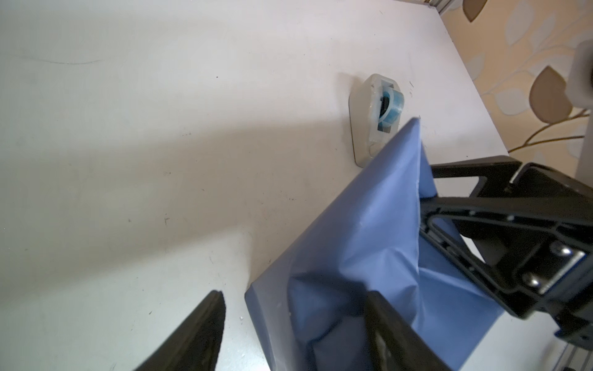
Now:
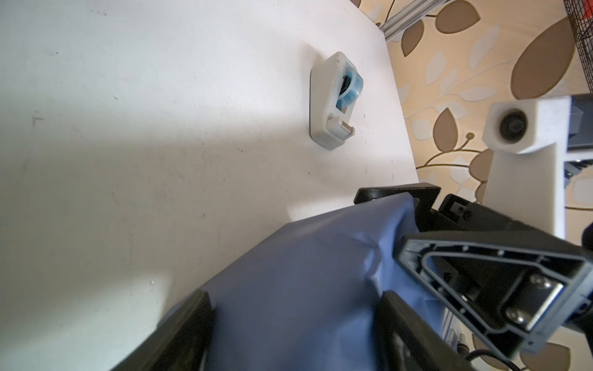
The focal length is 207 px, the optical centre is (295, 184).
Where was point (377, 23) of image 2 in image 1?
[425, 1]
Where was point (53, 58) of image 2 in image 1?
[168, 176]
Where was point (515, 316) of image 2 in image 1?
moved
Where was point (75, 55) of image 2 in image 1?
[178, 169]
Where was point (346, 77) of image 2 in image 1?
[384, 98]
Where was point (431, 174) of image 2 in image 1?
[535, 154]
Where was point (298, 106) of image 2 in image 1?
[339, 139]
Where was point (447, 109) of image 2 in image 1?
[547, 68]
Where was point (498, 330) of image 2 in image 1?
moved
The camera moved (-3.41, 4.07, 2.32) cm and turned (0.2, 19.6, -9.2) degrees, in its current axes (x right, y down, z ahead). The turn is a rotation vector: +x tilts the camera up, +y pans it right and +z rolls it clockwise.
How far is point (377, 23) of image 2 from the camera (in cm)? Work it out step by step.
Same point in image 1: (425, 1)
Lens distortion: small, but non-square pixels can throw off triangulation
Depth ≈ 61.5 cm
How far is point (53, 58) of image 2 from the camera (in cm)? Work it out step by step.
Same point in image 1: (168, 176)
Lens distortion: small, but non-square pixels can throw off triangulation
Depth ≈ 12.7 cm
